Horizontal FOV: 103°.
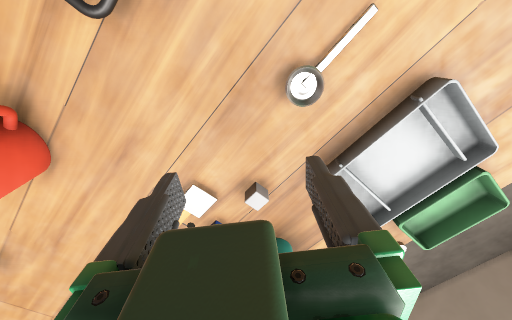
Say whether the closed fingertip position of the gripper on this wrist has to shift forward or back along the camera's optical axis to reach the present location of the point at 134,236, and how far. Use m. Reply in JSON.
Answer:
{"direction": "back", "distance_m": 0.059}

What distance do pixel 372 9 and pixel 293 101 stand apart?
0.115 metres

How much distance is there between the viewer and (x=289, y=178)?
303mm

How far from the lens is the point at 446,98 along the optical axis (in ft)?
0.813

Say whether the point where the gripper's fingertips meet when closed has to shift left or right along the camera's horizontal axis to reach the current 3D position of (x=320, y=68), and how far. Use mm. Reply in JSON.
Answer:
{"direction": "right", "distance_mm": 81}

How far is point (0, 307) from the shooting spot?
0.449m

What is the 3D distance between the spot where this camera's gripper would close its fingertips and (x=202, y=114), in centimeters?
13.5

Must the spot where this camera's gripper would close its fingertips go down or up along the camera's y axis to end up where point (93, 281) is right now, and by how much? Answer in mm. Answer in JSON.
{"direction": "down", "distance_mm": 25}

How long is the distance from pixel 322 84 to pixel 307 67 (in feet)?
0.084

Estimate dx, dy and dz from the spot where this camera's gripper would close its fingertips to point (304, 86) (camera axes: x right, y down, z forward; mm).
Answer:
(65, -99, 77)

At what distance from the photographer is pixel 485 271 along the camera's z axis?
1649 millimetres

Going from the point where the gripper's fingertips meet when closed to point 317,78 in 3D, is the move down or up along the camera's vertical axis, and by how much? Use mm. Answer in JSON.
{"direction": "up", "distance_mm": 106}

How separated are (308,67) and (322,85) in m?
0.026

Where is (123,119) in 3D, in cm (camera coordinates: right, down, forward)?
(-16.6, -5.1, 25.7)

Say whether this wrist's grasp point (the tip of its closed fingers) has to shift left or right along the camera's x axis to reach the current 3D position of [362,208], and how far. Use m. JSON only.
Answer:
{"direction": "right", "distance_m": 0.060}

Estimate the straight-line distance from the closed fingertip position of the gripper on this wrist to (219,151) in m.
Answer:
0.132

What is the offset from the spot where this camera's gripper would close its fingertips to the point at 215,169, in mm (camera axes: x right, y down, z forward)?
(-48, -2, 137)

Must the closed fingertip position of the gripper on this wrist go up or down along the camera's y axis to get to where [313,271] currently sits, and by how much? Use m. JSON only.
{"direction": "down", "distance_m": 0.019}

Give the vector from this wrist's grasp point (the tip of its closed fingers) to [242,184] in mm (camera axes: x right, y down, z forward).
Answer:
(-11, 22, 150)

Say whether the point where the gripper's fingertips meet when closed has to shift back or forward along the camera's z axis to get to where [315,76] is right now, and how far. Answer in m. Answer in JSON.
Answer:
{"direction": "forward", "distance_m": 0.071}
